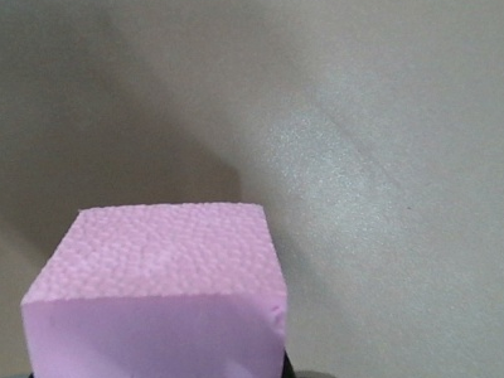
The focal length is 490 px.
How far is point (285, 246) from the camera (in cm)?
19.6
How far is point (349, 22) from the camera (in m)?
0.179
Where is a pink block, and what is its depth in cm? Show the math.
Position in the image: (154, 313)
Opposite edges: (27, 333), (284, 333)
Span in pixels = 284 - 27 = 257 px
True span ≈ 5.7 cm
Depth = focal length · true span / span in pixels = 490 · 5.7 / 257 = 10.9 cm
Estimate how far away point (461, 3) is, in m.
0.177
